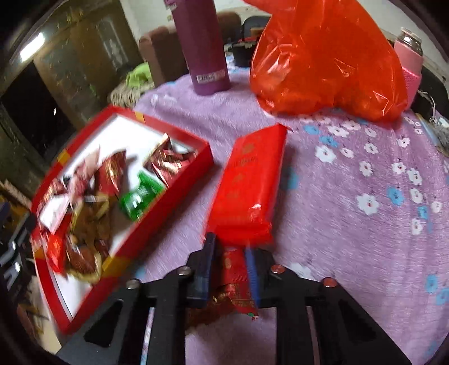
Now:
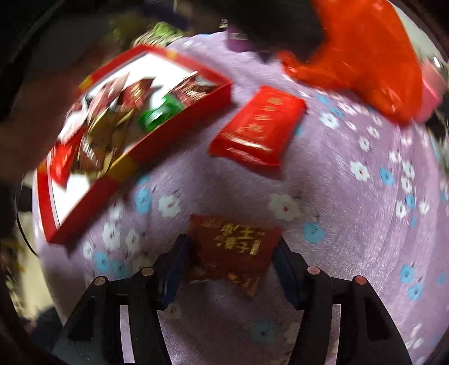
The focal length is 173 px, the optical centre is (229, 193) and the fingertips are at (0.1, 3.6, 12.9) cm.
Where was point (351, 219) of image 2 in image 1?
[368, 262]
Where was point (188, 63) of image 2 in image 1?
[158, 125]
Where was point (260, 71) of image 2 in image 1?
[236, 114]
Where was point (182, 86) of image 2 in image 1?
[157, 157]
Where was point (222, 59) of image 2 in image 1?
[193, 111]
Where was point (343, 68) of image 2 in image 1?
[322, 85]
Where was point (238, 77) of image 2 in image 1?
[215, 129]
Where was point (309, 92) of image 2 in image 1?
[294, 125]
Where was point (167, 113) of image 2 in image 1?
[147, 196]
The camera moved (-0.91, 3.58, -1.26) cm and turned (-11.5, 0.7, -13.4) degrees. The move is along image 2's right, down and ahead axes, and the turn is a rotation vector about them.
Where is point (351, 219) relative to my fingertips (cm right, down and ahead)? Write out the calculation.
In image 1: (368, 262)
Lens distortion: too large to triangulate
Depth ≈ 12.0 cm
Right of the camera ≈ 10.5 cm
Down from the camera ≈ 2.2 cm
Offset = (right, down, depth) - fingertips = (10.5, 2.2, 12.0) - (0.1, 3.6, 12.9) = (10.4, -1.4, -0.9) cm
Would the fingertips close on that exact spot? no
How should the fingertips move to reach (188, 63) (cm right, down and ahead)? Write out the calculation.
In image 1: (158, 125)
Lens distortion: too large to triangulate
Depth ≈ 18.7 cm
Right of the camera ≈ -5.7 cm
Down from the camera ≈ -18.3 cm
Offset = (right, down, depth) - fingertips = (-5.7, -18.3, 18.7) - (0.1, 3.6, 12.9) = (-5.8, -21.9, 5.8) cm
Would the fingertips close on that exact spot? no
